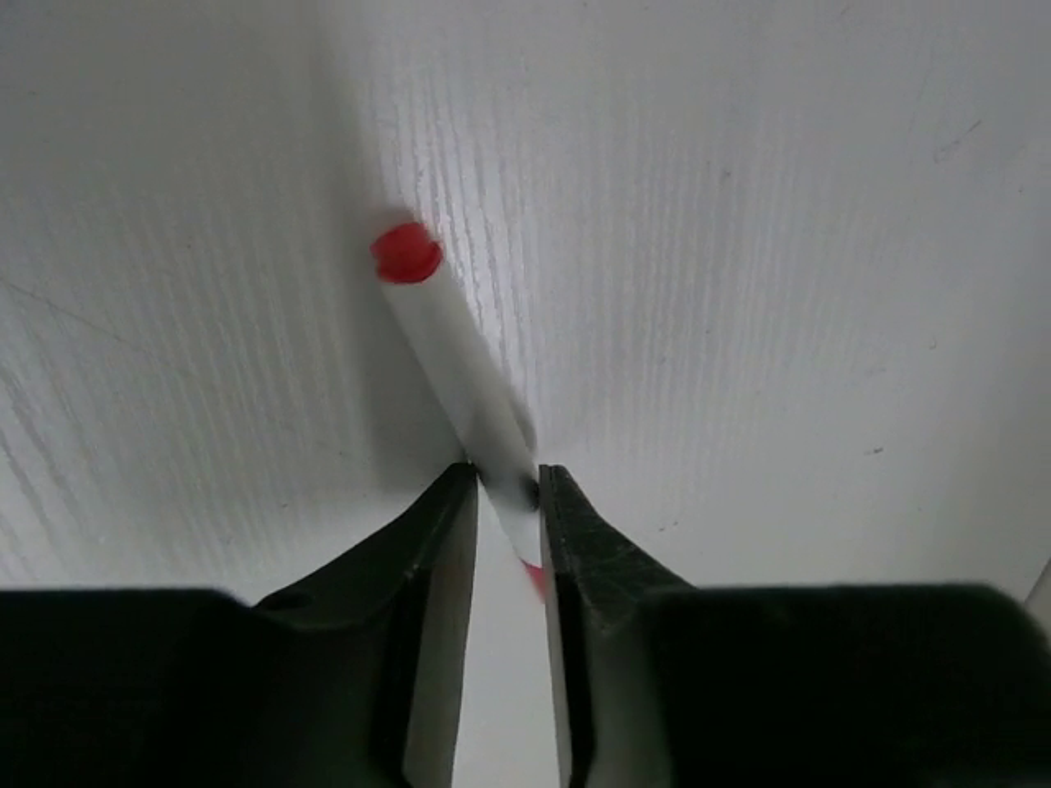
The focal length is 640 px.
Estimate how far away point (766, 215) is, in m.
0.143
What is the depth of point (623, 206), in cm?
12.8
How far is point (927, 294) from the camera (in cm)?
17.9
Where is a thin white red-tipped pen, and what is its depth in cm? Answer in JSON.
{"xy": [421, 291], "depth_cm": 12.0}
